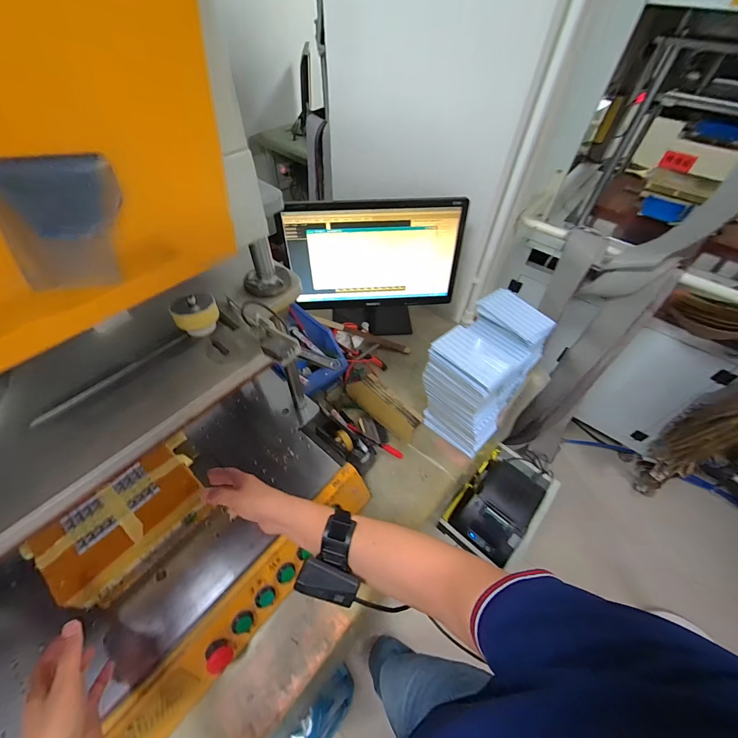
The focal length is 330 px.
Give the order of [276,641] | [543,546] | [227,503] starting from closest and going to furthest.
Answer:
1. [227,503]
2. [276,641]
3. [543,546]

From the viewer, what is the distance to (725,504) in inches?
53.25

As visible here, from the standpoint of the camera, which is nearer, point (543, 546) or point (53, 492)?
point (53, 492)

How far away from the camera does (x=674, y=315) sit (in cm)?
98.3

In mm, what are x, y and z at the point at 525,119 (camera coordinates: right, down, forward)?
(319, -507, 670)

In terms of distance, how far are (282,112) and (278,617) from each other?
255.8 cm

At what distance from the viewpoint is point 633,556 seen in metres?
1.141

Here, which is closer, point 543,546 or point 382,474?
point 382,474

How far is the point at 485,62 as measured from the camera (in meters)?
0.679

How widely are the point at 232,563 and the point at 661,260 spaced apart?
111.0 centimetres

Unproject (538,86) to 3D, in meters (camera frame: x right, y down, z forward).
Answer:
(0.328, -0.545, 0.635)

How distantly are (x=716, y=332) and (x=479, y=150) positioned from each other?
2.802 ft

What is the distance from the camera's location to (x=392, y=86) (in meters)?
0.860

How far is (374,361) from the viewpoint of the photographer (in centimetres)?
88.0

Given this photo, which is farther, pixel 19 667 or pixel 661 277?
pixel 661 277

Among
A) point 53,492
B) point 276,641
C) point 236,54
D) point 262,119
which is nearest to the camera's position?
point 53,492

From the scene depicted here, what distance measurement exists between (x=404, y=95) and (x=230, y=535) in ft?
3.557

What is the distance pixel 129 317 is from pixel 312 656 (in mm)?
570

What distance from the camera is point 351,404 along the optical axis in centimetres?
80.2

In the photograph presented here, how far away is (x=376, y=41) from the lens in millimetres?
819

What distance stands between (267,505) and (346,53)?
1.107 meters

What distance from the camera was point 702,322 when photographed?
933mm

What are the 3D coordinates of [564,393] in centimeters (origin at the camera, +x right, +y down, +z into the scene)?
(72.4, 9.3, 122.0)
